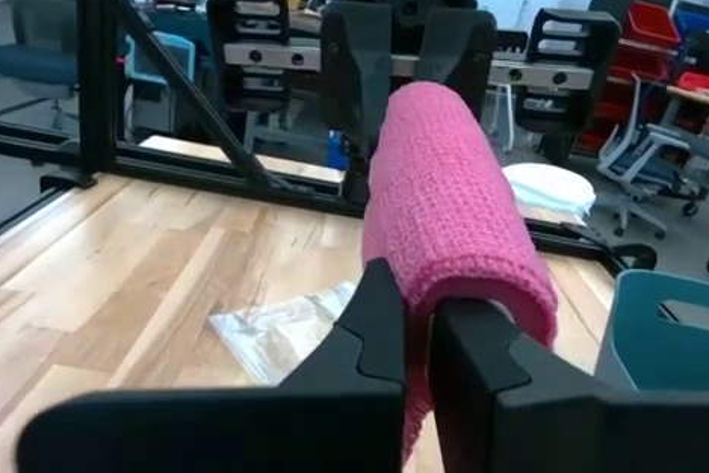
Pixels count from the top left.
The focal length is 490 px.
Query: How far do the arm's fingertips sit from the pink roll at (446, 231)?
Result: About 0.020 m from the pink roll at (446, 231).
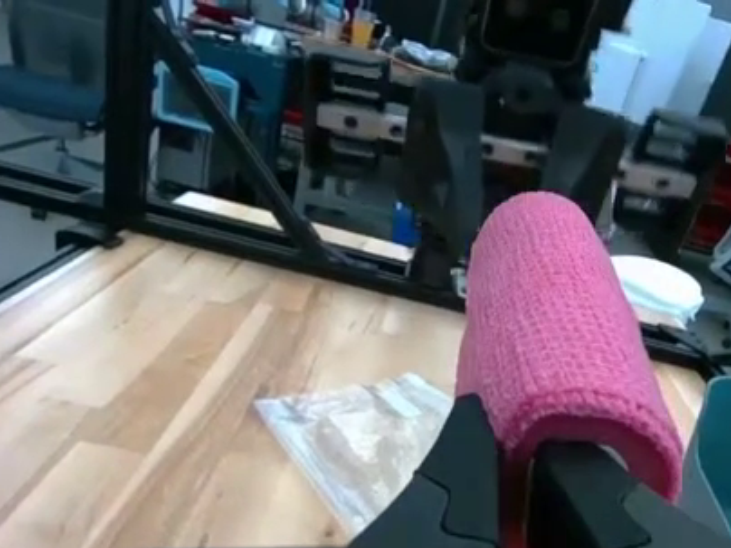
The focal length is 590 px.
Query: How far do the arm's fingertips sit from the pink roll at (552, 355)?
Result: About 0.020 m from the pink roll at (552, 355).
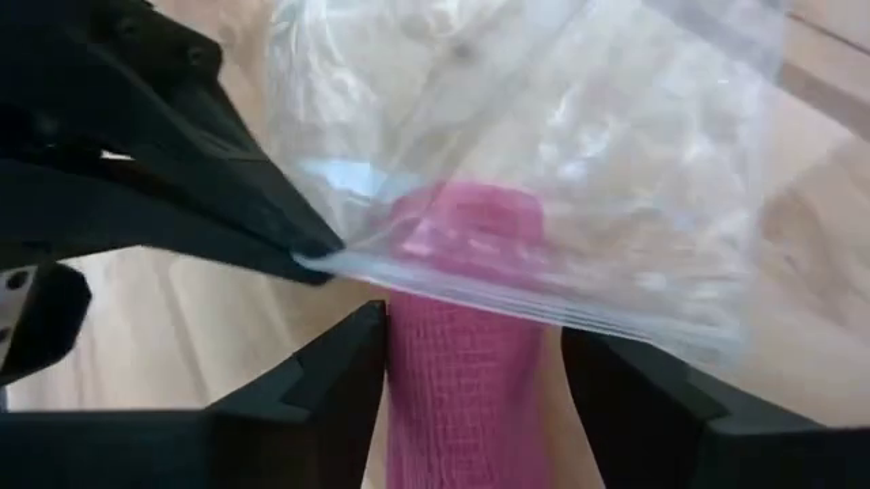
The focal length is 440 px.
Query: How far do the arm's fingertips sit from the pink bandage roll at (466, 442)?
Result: About 0.028 m from the pink bandage roll at (466, 442).
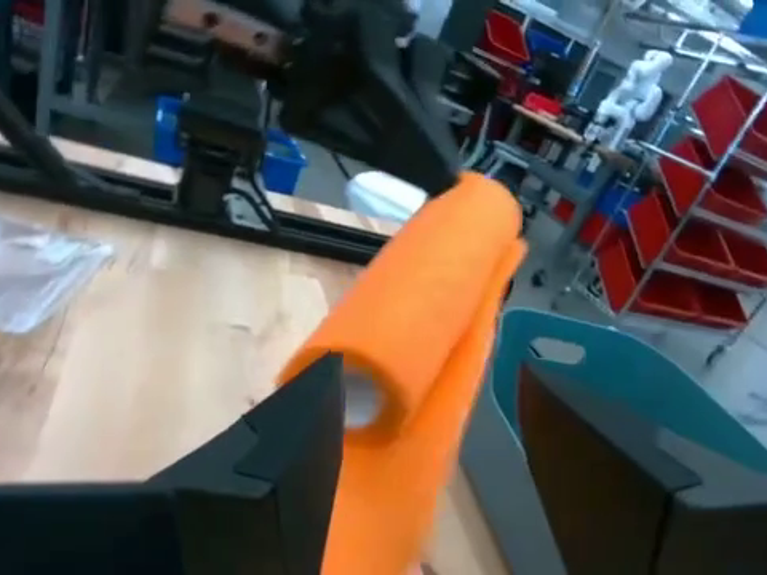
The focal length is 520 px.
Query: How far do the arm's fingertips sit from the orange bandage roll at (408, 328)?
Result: About 0.021 m from the orange bandage roll at (408, 328).
